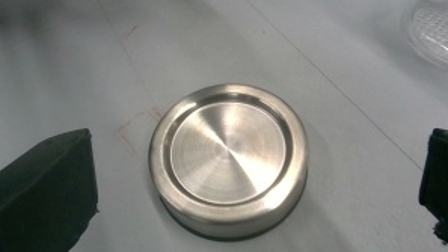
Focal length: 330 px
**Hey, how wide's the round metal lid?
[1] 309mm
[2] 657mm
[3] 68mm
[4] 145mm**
[3]

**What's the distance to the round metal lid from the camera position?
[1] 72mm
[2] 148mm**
[2]

